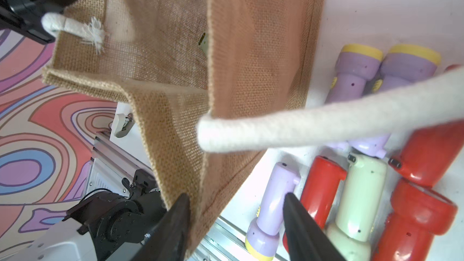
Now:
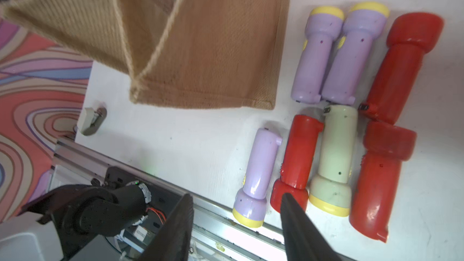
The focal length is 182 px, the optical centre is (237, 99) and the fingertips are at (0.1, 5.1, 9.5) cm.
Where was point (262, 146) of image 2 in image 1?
[278, 184]
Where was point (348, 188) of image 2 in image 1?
[367, 248]
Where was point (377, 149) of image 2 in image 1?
[406, 215]
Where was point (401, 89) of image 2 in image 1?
[444, 153]
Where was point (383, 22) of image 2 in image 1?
[430, 71]
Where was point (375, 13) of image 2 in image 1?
[421, 60]
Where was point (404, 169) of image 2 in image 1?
[437, 243]
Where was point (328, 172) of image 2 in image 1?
[346, 226]
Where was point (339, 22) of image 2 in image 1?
[375, 64]
